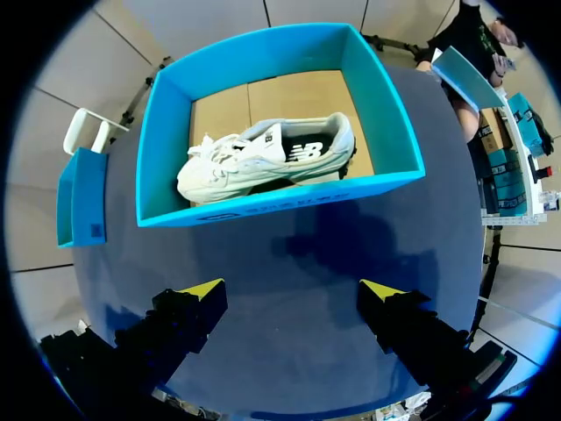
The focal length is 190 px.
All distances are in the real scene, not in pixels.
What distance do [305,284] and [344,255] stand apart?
86 millimetres

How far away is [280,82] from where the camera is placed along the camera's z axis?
0.32 metres

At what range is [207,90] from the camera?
1.023 ft

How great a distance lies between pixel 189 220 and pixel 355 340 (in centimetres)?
37.3

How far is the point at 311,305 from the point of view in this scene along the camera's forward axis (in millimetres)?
307

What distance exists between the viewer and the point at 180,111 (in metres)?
0.29

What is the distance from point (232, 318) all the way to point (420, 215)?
42.3 centimetres

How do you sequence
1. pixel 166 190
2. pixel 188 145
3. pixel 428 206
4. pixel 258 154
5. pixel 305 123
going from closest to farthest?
pixel 258 154 < pixel 305 123 < pixel 166 190 < pixel 428 206 < pixel 188 145

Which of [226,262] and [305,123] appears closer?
[305,123]

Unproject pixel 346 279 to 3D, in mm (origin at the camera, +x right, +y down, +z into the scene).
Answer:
(96, 113, 304)

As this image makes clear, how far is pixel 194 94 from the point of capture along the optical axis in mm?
308

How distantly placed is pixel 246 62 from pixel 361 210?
1.181 feet

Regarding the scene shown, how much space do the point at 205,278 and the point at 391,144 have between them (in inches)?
15.73

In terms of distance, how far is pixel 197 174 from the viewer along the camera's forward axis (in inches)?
9.81

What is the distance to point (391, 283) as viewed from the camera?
29.7 cm

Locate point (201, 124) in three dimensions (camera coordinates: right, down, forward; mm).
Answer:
(-198, -199, 330)

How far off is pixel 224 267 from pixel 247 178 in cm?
18.5

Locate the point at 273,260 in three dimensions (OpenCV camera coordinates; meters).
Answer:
(-0.033, 0.079, 0.314)

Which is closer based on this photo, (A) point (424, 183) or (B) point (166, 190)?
(B) point (166, 190)

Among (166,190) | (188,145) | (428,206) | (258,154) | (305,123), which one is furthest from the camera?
(188,145)

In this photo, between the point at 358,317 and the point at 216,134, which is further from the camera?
the point at 216,134

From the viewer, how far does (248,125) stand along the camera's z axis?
322 mm

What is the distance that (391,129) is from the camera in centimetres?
20.8
